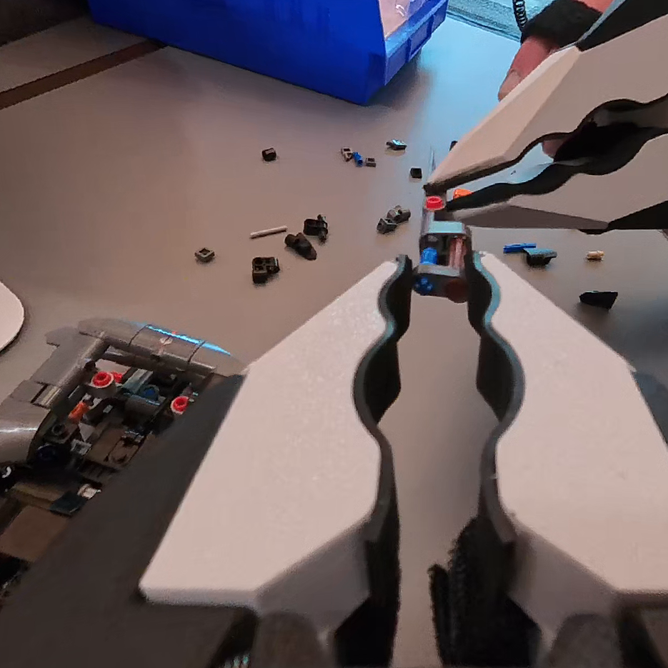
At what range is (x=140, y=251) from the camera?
1.199ft

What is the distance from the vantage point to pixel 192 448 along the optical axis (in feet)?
0.283

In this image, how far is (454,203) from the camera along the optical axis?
0.186 metres

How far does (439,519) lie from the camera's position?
0.841 ft

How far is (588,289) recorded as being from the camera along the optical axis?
368 millimetres

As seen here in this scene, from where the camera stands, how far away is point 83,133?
0.446 metres

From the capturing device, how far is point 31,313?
1.078 feet

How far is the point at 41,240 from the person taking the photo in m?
0.367
